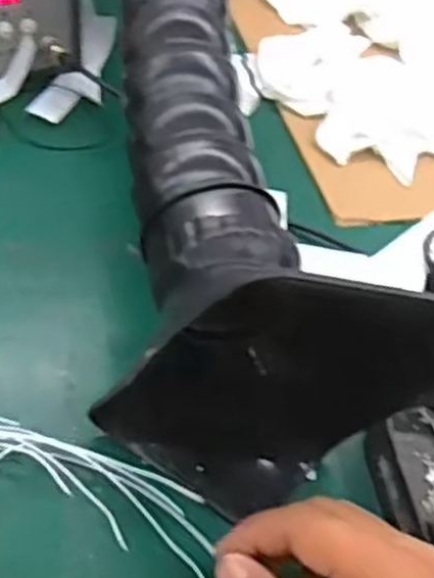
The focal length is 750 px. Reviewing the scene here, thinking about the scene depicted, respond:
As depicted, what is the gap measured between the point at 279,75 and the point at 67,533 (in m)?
0.41

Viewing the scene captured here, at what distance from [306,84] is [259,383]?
12.42 inches

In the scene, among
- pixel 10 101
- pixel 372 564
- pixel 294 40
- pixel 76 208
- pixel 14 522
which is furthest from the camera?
pixel 294 40

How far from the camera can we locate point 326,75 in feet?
2.06

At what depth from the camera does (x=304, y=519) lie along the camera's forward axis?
0.32 metres

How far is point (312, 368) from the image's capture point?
0.40m

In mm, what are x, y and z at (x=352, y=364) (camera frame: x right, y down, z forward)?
(68, 36, 397)

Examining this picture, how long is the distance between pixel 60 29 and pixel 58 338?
0.27 meters

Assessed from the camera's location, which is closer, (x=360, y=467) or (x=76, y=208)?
(x=360, y=467)

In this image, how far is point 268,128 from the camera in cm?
60.2

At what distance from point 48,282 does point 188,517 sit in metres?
0.17

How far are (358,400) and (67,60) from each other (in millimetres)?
345

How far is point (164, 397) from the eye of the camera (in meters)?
0.40

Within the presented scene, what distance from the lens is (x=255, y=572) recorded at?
322 millimetres

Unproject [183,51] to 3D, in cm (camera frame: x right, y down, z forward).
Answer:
(-2.1, -14.7, 45.3)

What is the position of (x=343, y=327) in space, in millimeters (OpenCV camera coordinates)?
(63, 18, 395)

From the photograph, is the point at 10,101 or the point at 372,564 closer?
the point at 372,564

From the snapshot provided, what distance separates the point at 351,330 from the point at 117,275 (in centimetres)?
15.9

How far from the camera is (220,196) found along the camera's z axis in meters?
0.40

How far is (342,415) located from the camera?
40.1cm

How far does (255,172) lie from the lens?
420mm

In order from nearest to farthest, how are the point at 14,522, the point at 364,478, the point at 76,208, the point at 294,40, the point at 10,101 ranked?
the point at 14,522
the point at 364,478
the point at 76,208
the point at 10,101
the point at 294,40
